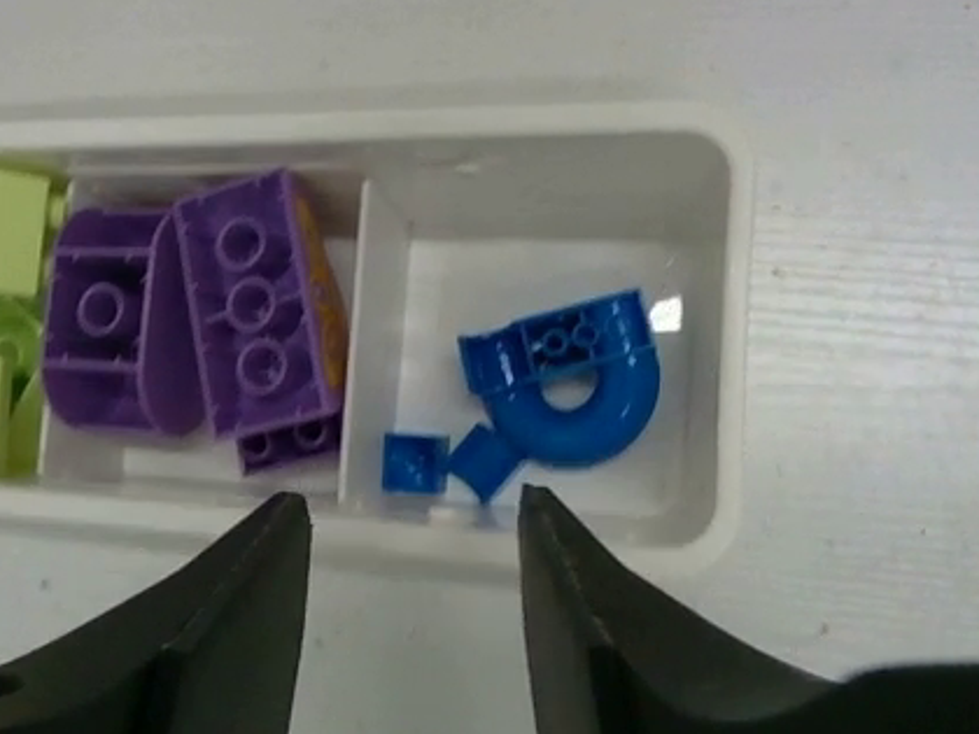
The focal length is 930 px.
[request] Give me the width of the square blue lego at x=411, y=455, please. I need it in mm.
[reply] 17 millimetres
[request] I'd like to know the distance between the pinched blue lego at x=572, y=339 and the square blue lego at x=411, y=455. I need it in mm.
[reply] 53 millimetres
